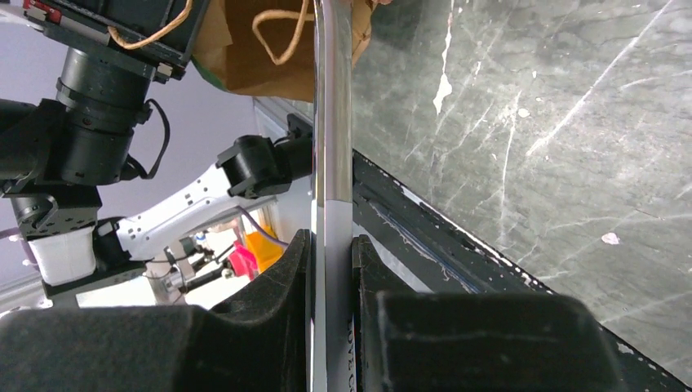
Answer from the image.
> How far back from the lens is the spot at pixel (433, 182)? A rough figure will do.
38 centimetres
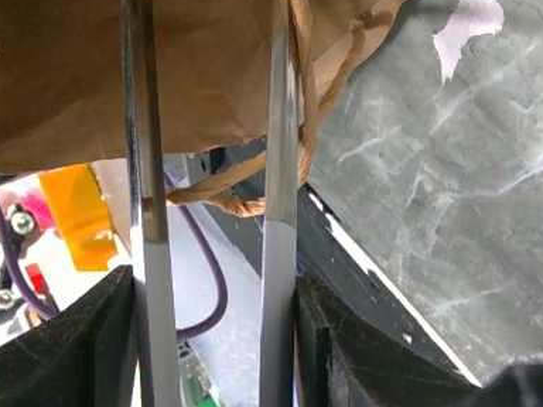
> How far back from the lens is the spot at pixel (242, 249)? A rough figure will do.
41 centimetres
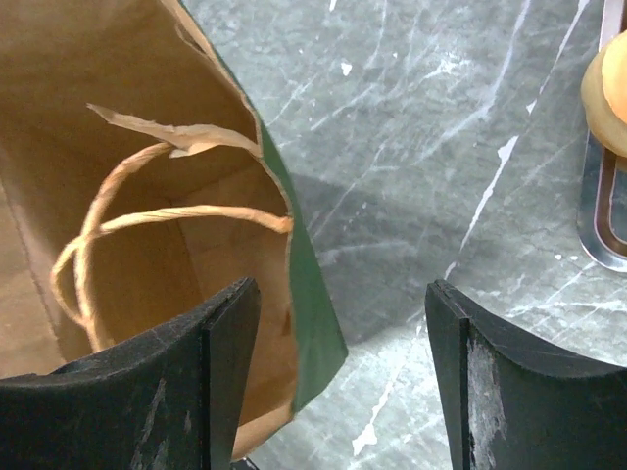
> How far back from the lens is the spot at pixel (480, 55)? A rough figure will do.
33 centimetres
